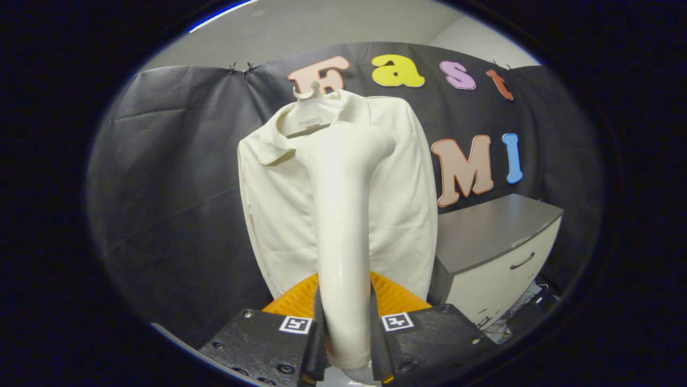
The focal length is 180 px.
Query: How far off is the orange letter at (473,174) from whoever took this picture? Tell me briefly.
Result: 24.4 in, roughly.
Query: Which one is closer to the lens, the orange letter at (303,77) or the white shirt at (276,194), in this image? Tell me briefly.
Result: The white shirt is closer to the camera.
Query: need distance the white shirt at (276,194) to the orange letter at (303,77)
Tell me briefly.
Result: About 24.8 in, straight-line.
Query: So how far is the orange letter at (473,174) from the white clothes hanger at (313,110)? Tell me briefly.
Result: Somewhere around 27.5 in.
